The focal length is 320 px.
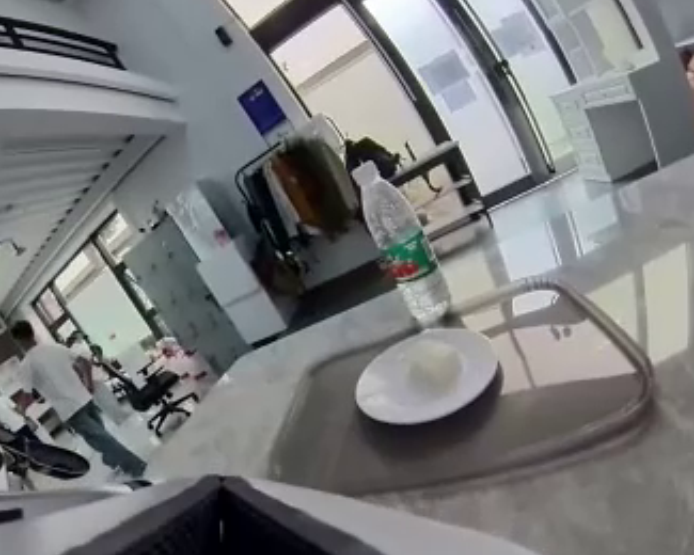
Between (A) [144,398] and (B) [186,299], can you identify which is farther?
(B) [186,299]

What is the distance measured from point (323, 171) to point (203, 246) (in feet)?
4.309

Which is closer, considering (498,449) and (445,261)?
(498,449)

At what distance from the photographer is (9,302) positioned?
307.7 cm

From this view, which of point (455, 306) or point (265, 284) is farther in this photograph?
point (265, 284)

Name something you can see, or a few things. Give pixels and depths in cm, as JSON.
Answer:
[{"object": "plate", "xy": [398, 395], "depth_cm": 34.8}]

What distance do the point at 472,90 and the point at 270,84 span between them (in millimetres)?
1912

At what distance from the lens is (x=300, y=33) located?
2.998 metres

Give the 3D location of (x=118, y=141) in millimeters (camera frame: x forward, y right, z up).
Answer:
(2811, -2342, 1600)

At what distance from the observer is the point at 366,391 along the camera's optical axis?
368 millimetres

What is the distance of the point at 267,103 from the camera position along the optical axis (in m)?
2.922

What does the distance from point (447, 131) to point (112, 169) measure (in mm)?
3636

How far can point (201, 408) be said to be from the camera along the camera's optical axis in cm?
52.9

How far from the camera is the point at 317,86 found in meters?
3.157

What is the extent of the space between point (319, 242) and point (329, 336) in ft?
8.442

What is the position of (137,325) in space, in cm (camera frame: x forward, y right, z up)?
(395.2, -299.4, -66.8)

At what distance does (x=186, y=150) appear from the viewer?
3058 mm

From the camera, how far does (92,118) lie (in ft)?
5.984
